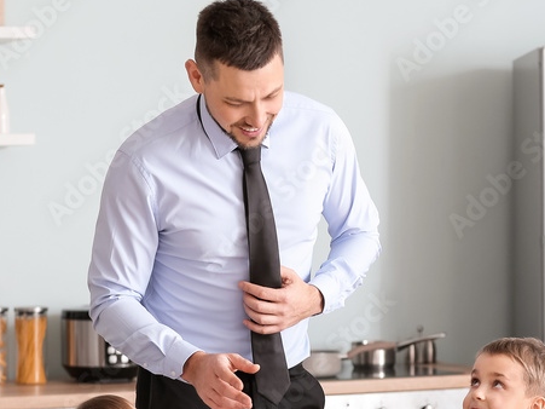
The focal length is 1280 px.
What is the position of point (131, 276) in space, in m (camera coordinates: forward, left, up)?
(2.20, 0.24, -0.12)

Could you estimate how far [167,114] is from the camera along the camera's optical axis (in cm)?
229

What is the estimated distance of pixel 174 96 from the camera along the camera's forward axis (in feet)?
13.2

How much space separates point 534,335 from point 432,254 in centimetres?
46

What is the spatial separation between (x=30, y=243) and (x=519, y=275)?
1580 mm

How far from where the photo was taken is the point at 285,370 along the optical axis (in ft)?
7.16

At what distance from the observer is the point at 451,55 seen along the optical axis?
430cm

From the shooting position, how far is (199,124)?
2.26 m

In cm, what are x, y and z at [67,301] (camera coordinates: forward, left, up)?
(394, 62, -29)

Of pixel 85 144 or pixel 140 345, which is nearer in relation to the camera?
pixel 140 345

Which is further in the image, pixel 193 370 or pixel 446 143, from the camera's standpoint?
pixel 446 143

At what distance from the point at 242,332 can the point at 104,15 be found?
6.49 feet

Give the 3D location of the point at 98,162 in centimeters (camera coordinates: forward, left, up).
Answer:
(397, 53, 13)

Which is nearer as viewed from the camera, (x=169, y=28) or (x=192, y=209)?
(x=192, y=209)

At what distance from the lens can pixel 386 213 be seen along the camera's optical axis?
13.9 feet

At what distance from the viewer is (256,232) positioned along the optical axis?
2192 mm

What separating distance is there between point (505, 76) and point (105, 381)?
5.61ft

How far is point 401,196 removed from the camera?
4256mm

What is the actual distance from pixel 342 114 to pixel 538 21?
78 centimetres

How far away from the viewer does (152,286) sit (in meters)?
2.28

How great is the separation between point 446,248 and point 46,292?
1.32 metres
